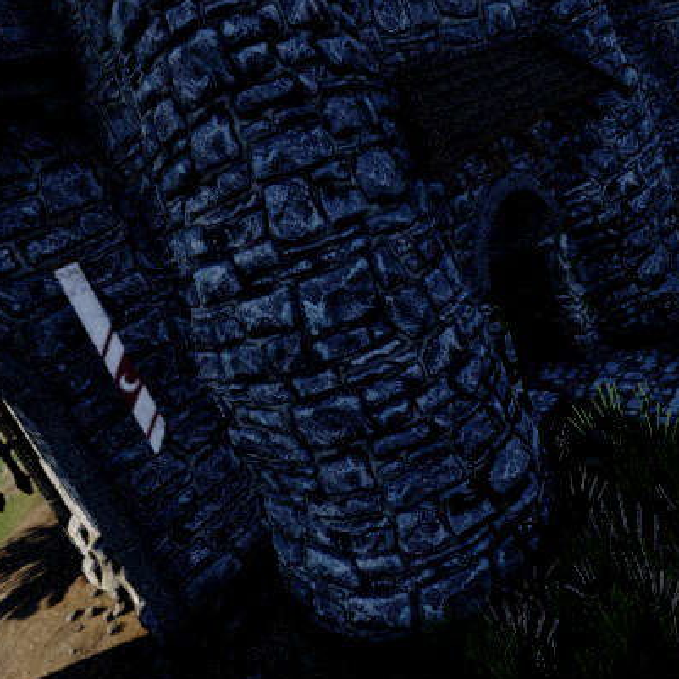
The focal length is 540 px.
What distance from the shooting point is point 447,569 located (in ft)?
22.6

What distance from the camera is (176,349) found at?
892 centimetres

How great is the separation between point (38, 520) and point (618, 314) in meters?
16.6

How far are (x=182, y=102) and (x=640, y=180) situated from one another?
31.9 feet

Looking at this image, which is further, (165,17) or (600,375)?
(600,375)

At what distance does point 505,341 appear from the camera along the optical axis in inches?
359

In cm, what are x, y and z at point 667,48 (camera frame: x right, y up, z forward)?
(997, 884, 1635)

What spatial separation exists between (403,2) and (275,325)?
17.6 feet

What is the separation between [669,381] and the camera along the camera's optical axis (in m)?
9.86

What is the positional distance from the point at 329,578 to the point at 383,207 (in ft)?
16.4

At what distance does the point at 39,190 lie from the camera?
7627 millimetres

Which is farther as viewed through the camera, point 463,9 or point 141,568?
point 463,9

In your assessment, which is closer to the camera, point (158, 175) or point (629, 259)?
point (158, 175)

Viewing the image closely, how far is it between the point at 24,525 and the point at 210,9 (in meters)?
15.9

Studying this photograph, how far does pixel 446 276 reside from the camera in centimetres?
695

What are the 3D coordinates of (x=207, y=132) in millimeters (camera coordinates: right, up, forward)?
(-1444, 2253, 5904)

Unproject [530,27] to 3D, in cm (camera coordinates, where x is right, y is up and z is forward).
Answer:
(370, 602, 1042)

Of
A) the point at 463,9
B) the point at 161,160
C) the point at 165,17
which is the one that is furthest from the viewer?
the point at 463,9

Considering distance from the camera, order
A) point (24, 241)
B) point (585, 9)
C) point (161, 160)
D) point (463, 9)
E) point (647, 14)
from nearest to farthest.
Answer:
point (161, 160) < point (24, 241) < point (463, 9) < point (585, 9) < point (647, 14)

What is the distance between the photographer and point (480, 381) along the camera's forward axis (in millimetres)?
6926

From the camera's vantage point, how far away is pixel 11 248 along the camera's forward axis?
7373 mm

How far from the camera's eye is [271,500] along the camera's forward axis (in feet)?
27.1

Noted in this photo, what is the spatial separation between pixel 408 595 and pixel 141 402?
4.39 metres
